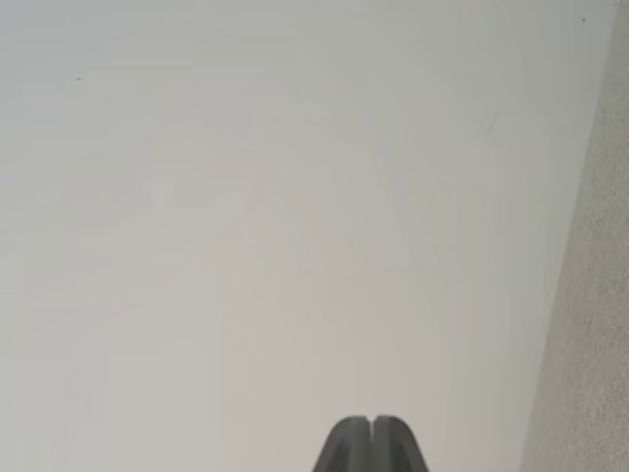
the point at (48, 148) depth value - 22.5 inches
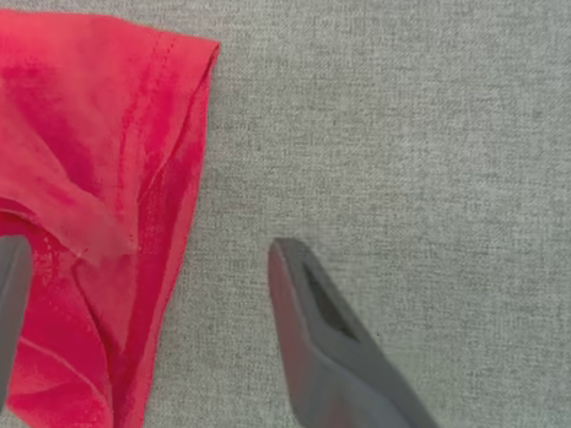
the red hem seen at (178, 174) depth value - 7.0 inches
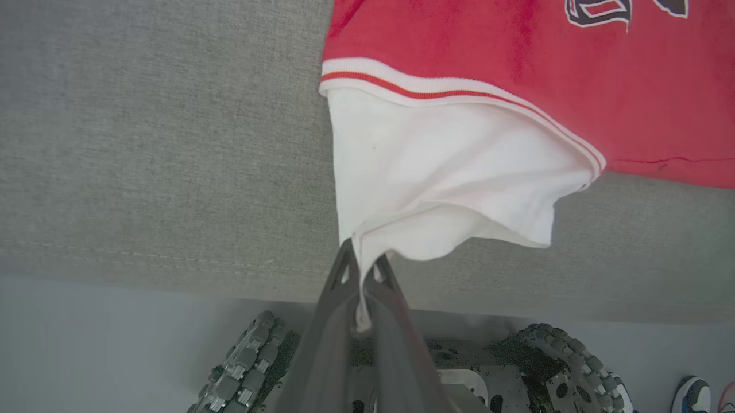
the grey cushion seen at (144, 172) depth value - 5.7 inches
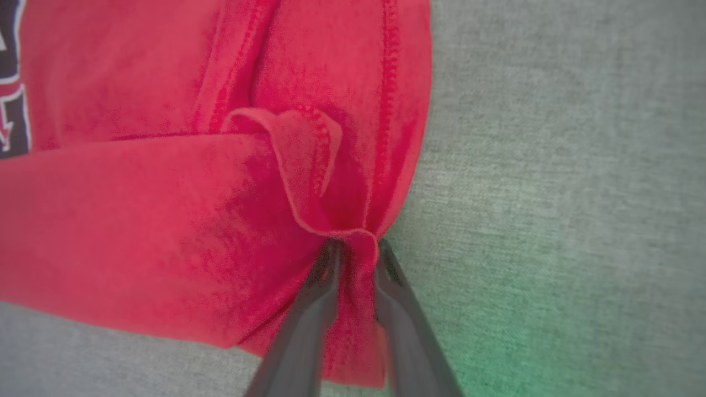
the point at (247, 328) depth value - 3.8 inches
